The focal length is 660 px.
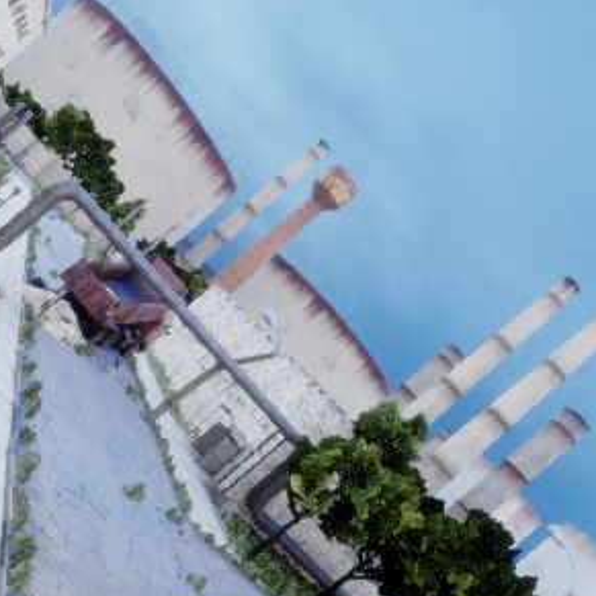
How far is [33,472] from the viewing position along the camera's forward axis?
15847 millimetres

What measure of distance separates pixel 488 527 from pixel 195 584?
18.6m

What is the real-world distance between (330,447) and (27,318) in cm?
1384

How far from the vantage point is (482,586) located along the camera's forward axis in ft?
103

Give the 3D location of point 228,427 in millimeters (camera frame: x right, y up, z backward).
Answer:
(-4209, -7920, -38200)

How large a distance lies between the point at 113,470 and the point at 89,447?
118 centimetres

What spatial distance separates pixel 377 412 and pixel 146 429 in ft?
36.4

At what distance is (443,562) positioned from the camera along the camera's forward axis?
29.8 meters

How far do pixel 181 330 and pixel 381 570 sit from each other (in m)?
33.7

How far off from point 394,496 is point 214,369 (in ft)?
34.6

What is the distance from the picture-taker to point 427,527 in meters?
28.1

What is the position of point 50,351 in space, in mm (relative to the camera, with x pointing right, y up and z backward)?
(-10191, -2344, -26362)

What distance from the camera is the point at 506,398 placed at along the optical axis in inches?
2144

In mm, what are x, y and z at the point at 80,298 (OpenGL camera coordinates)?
(-10815, -230, -32337)

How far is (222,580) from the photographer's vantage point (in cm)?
2245

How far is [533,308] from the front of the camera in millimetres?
61853

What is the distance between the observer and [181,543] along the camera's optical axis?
21657mm

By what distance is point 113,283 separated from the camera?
123 ft
